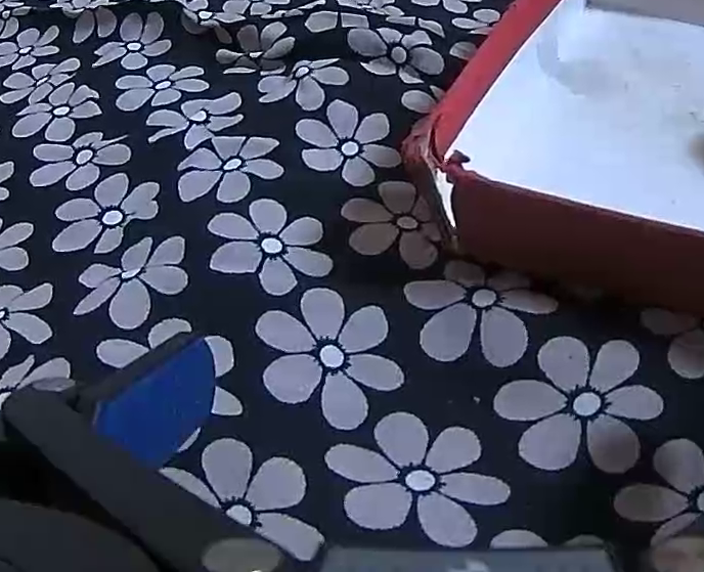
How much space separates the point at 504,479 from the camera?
0.157 metres

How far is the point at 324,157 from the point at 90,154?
0.274ft

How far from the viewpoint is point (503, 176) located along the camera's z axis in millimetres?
225

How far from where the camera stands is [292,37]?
28.5 centimetres

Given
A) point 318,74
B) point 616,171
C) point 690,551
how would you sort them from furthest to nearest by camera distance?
point 318,74, point 616,171, point 690,551

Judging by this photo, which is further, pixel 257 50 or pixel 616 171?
pixel 257 50

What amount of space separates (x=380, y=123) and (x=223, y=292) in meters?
0.088

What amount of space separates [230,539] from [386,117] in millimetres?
201

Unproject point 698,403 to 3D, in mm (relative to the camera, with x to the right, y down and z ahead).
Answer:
(80, 30, 166)

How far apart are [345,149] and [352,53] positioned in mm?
57

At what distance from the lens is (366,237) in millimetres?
214

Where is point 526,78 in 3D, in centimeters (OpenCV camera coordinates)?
(6.0, -7.2, 25.3)

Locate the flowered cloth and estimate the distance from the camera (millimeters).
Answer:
(82, 117), 270 millimeters

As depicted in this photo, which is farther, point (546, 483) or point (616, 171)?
point (616, 171)

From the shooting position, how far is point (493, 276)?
19.8 centimetres

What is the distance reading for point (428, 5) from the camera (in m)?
0.329

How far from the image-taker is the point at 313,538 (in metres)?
0.140

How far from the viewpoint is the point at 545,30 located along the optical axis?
26.8 centimetres
